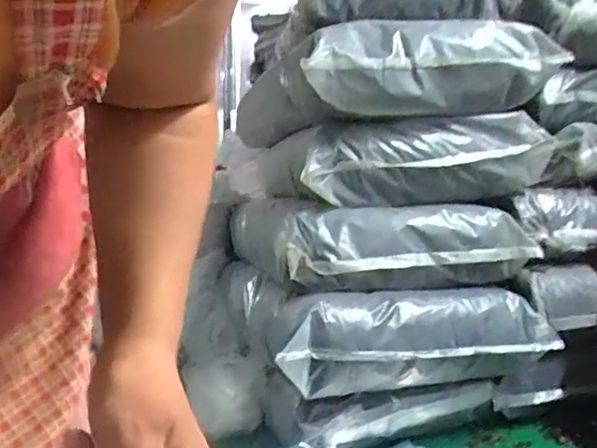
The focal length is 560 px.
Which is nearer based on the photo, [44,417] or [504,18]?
[44,417]

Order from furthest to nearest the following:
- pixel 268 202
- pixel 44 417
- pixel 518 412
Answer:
1. pixel 268 202
2. pixel 518 412
3. pixel 44 417

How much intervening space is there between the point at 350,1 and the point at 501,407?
3.260ft

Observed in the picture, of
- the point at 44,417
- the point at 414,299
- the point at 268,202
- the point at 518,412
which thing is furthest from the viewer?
the point at 268,202

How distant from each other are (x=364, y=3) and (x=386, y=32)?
0.319 feet

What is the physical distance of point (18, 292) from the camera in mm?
419

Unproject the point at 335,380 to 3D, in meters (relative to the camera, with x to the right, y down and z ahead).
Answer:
(0.073, 0.303, 1.091)

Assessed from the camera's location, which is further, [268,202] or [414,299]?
[268,202]

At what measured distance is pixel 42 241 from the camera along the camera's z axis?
1.427ft

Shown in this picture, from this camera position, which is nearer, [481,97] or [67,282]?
[67,282]

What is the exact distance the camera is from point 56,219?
1.458 feet

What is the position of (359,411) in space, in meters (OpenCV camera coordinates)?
(0.128, 0.395, 1.187)

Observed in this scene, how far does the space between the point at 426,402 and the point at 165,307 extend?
100.8 centimetres

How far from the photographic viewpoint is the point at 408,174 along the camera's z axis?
1240mm

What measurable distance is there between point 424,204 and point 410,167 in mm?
88

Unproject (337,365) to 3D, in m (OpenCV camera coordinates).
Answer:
(0.076, 0.272, 1.083)

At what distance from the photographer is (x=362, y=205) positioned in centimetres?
123.9

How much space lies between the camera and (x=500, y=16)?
1.357m

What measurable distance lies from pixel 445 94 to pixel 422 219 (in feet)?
0.959

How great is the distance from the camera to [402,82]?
1203mm

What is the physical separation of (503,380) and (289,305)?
20.80 inches

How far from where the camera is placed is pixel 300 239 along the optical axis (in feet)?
3.874

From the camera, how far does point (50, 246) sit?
44.3cm
